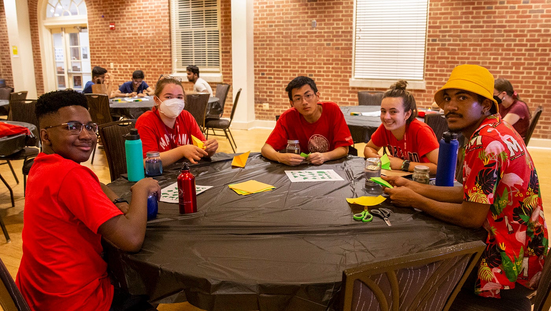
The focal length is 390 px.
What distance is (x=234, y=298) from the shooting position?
43.4 inches

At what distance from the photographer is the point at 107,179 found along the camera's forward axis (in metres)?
4.62

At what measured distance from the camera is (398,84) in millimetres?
2582

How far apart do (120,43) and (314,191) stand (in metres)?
8.44

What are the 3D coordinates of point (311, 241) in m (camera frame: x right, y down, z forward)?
(0.12, 0.29, 1.35)

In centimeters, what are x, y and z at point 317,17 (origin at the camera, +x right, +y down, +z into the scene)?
(78, -254, 723)

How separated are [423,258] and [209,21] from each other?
792 cm

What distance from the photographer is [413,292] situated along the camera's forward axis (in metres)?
1.01

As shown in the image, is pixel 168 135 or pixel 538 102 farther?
pixel 538 102

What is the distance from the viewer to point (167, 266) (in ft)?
3.84

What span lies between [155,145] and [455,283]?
1.83 meters

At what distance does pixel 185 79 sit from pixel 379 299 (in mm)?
8023

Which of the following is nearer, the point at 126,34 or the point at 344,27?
the point at 344,27

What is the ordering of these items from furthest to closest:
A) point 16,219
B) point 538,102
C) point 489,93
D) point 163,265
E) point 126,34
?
1. point 126,34
2. point 538,102
3. point 16,219
4. point 489,93
5. point 163,265

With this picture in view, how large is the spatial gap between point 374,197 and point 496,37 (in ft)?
18.8

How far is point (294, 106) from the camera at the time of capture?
2.70 m

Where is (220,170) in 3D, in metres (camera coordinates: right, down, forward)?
(-0.31, 0.09, 2.24)

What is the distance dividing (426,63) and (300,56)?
2260 millimetres

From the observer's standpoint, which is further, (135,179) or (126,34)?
(126,34)

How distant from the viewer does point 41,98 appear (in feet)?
4.33

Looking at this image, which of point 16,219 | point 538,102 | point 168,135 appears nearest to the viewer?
point 168,135

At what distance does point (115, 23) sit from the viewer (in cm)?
889

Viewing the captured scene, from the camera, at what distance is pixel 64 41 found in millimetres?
10109
